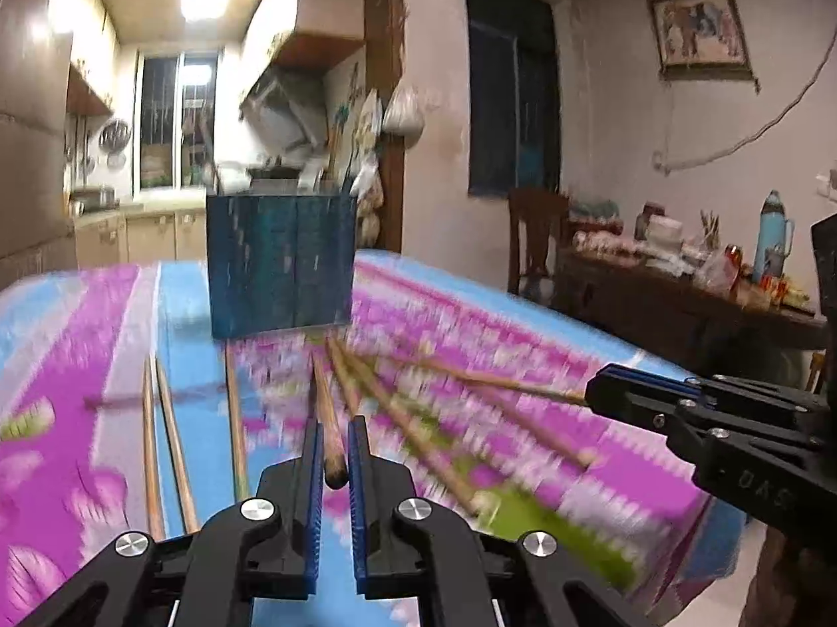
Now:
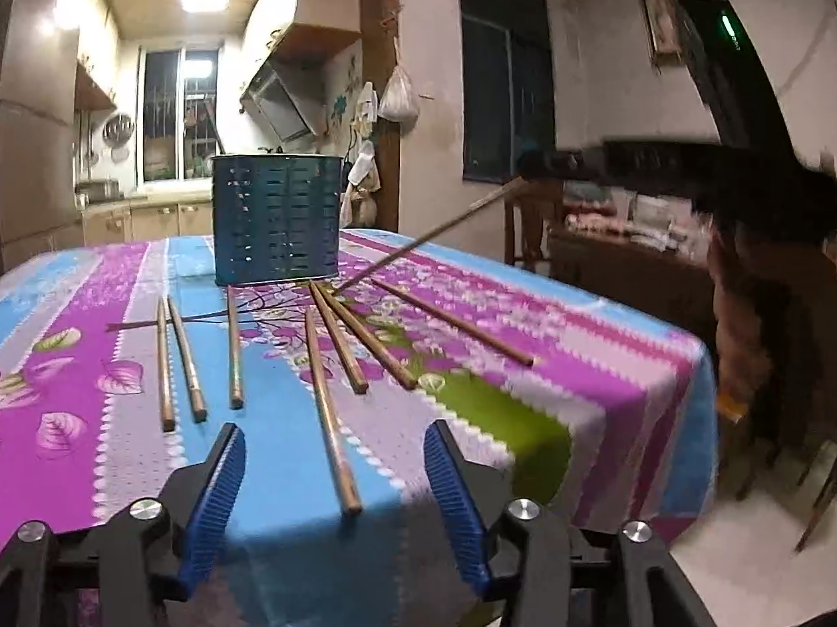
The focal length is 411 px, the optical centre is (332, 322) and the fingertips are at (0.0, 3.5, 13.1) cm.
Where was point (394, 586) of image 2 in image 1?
out of view
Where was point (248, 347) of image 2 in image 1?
[254, 450]
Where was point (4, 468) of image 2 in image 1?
out of view
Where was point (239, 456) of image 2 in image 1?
out of view
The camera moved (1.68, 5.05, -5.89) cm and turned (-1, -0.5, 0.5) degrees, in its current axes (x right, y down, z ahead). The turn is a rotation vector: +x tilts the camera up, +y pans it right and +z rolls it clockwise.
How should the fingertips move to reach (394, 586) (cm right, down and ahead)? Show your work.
Same point in image 1: out of view, so can't triangulate
Estimated depth ≈ 14.7 cm
Right of the camera ≈ 2.6 cm
Down from the camera ≈ 11.2 cm
From the fingertips = (right, down, depth) - fingertips = (2.6, 11.2, 14.7) - (0.0, 3.5, 13.1) = (2.6, 7.7, 1.6) cm
Would closing now pinch that exact spot? no
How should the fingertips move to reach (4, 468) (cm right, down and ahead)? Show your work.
Same point in image 1: out of view, so can't triangulate
Estimated depth ≈ 13.6 cm
Right of the camera ≈ -15.3 cm
Down from the camera ≈ 6.8 cm
From the fingertips = (right, down, depth) - fingertips = (-15.3, 6.8, 13.6) - (0.0, 3.5, 13.1) = (-15.3, 3.3, 0.5) cm
Would closing now pinch that exact spot? no
